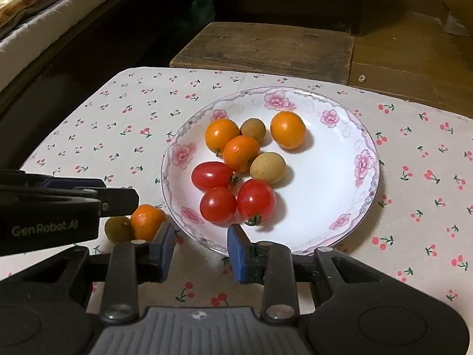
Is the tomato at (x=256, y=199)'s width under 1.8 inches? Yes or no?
yes
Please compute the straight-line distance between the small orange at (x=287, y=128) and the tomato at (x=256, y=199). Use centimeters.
8.0 centimeters
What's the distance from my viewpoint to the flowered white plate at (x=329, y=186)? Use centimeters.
21.6 centimeters
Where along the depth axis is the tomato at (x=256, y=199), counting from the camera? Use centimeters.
20.0 centimeters
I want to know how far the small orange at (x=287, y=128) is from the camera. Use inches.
9.4 inches
